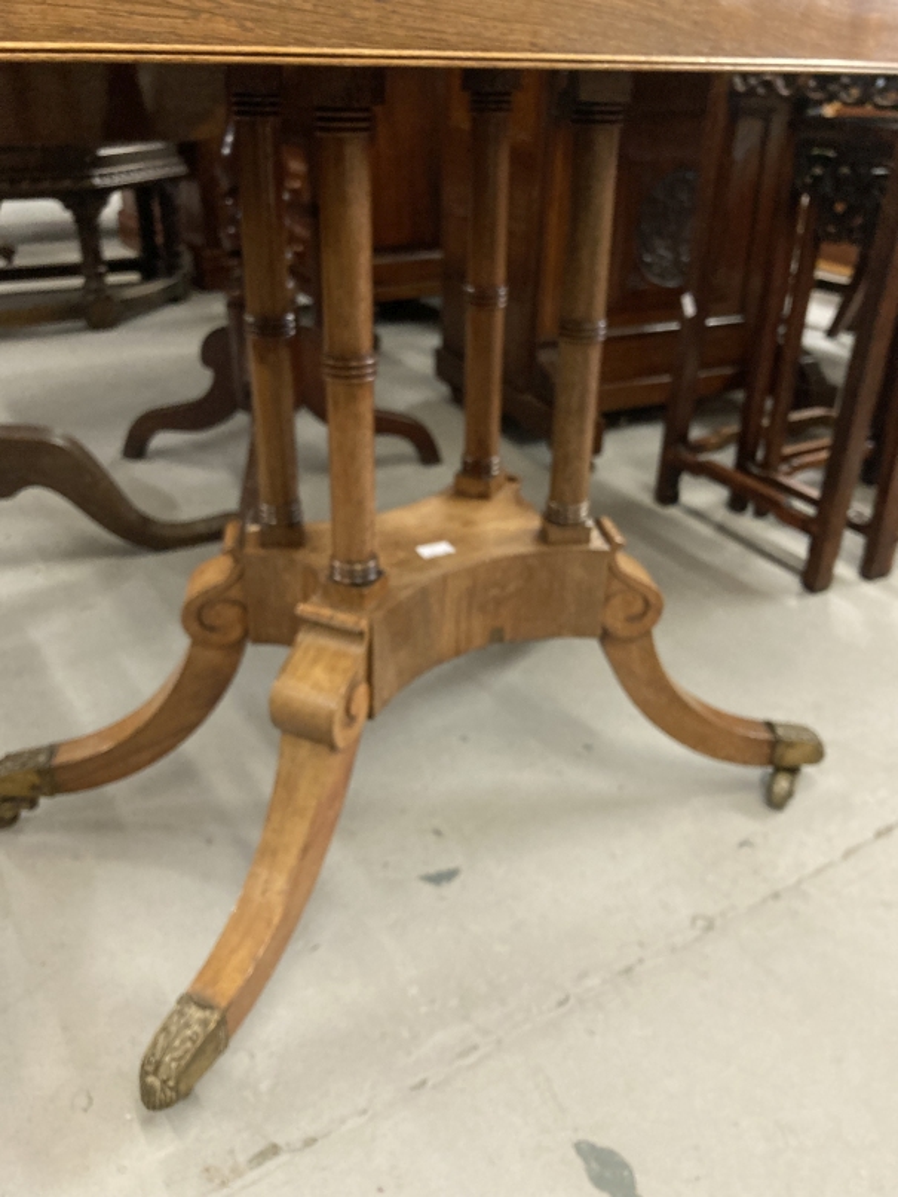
Question: Of the two, the brass claw foot at 181,1052 and the dark wood furniture leg at 696,288, which is closest to the camera?
Answer: The brass claw foot.

Question: If I drew a straight line from the wooden column shaft at 348,330 to the brass claw foot at 181,1052, how long would it be, in centimeters? Roughly is fine. Write numbers in words.
Answer: Fifty-four centimetres.

Question: quick q: the point at 567,719 farther from cam than the curved swept leg at 278,854?
Answer: Yes.

Question: Tell me the distance from the viewpoint to the wooden column shaft at 348,330. I need it in centimeters. Roughly is fine. Write numbers in words.
Answer: One hundred thirteen centimetres.

Question: Is it the point at 389,807 or the point at 521,1007 that's closer to the camera?
Answer: The point at 521,1007.

Question: What's the z-distance of the point at 143,1007 from the camera, in centimeters? Roughly is fine. Write numbers in words.
Answer: One hundred seventeen centimetres.

Question: The point at 389,807 and the dark wood furniture leg at 696,288: distance, in centimeters? Roughly is fine. Write numbers in words.
Answer: Eighty centimetres.

